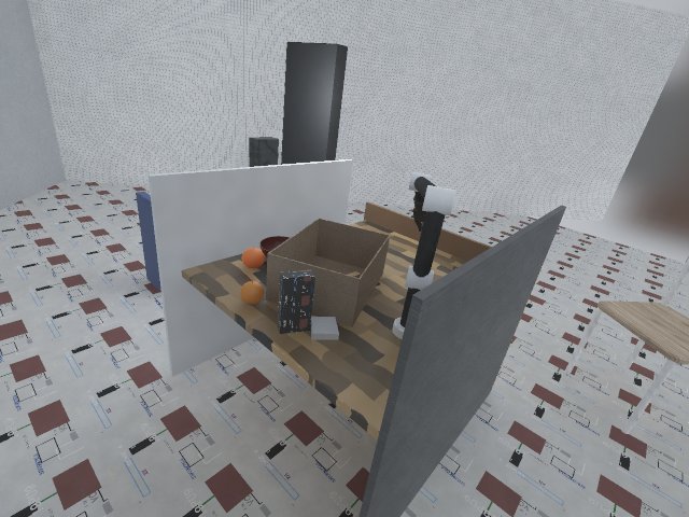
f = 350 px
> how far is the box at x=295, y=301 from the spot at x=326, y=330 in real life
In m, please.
0.13 meters.
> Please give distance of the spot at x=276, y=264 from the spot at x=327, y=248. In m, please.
0.41 meters.
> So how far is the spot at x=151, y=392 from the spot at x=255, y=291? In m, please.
0.84 meters.
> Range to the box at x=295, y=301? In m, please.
0.98 meters.
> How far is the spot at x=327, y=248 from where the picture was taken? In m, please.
1.47 meters.
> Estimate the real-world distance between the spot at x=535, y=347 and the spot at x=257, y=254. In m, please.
1.81 meters.
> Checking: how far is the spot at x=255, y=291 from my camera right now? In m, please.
1.10 meters.
